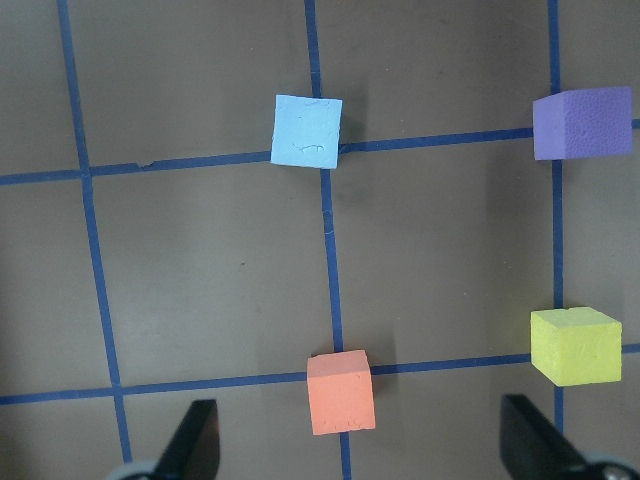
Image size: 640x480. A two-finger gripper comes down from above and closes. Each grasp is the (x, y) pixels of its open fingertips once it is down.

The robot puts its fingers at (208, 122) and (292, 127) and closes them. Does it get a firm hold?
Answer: No

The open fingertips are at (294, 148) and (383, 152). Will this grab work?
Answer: No

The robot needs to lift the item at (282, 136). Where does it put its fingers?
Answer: [[265, 131], [349, 139]]

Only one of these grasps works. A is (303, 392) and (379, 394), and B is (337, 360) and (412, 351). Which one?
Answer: A

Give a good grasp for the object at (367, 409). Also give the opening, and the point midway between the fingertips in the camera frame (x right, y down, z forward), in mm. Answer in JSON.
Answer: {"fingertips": [[300, 393], [380, 384]], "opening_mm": 81, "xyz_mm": [19, 150, 469]}

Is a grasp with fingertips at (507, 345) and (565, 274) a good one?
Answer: No

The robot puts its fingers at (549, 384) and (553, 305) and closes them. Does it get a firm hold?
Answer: Yes

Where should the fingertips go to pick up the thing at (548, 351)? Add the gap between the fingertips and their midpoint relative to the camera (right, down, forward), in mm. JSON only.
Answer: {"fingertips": [[540, 376], [605, 311]], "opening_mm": 90, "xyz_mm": [250, 104, 462]}

